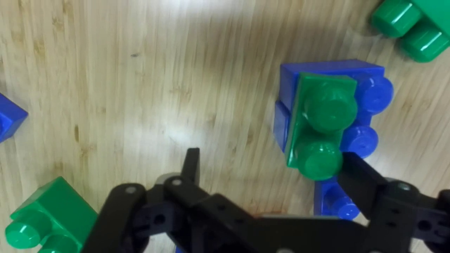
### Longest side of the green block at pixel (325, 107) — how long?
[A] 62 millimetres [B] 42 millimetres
[A]

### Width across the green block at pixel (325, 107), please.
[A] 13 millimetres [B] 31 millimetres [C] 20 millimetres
[B]

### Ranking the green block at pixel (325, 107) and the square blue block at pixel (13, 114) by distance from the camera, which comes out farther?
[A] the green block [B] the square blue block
[B]

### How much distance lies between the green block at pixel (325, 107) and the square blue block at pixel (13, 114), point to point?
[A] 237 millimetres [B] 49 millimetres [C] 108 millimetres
[A]

